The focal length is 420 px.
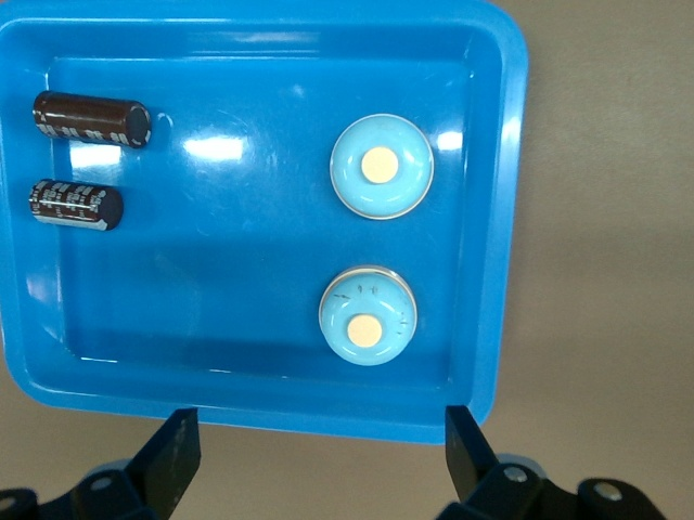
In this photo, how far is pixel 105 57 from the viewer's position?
0.278 metres

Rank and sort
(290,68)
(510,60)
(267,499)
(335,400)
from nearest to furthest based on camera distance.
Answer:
(510,60), (290,68), (335,400), (267,499)

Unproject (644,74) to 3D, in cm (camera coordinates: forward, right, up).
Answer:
(25.0, 17.7, 11.3)

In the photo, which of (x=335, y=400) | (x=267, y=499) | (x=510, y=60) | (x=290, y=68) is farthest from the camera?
(x=267, y=499)

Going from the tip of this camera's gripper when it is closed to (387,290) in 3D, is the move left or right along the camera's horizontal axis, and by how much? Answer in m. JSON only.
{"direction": "right", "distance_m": 0.034}

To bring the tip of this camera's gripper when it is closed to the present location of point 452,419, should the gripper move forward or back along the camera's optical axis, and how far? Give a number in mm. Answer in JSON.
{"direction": "back", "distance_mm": 28}

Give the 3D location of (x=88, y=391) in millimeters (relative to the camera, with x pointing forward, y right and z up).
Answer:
(293, -184, -92)

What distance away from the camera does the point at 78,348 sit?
0.318m

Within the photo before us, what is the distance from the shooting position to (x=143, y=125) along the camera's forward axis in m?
0.274

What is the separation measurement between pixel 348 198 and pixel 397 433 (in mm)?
153

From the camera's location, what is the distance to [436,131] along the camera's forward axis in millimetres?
264

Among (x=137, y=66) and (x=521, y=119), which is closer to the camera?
(x=521, y=119)

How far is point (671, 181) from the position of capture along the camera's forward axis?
257mm

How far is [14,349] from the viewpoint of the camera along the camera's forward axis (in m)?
0.290

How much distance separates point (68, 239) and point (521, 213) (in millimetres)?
316

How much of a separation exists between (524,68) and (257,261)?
0.201 m

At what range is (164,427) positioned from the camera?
0.132m

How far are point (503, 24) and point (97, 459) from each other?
1.386ft

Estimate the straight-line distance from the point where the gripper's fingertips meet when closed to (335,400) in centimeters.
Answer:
12.9

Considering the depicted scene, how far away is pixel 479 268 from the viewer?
0.251m

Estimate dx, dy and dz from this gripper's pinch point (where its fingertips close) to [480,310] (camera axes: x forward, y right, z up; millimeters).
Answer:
(87, 89, 31)

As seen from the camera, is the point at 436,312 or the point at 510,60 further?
the point at 436,312

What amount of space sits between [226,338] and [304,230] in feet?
0.324

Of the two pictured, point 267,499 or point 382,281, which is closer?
point 382,281

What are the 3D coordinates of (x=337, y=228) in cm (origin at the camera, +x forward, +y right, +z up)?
(28.1, -0.8, 2.3)

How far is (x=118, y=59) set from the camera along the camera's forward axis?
27.8cm

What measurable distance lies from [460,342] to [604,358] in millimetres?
99
